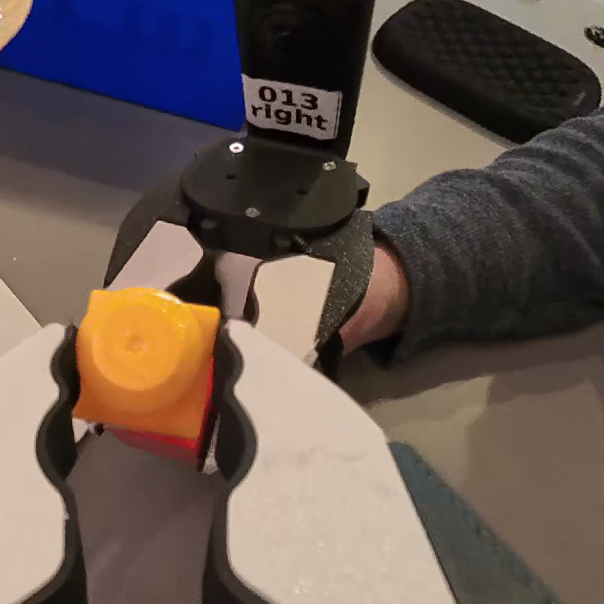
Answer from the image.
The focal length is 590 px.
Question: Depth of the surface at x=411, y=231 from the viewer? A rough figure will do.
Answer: 35 centimeters

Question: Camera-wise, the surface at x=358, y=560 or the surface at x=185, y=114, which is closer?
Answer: The surface at x=358, y=560

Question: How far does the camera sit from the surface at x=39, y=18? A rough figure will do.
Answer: 40 centimeters

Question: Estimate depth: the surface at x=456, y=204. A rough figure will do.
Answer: 37 centimeters

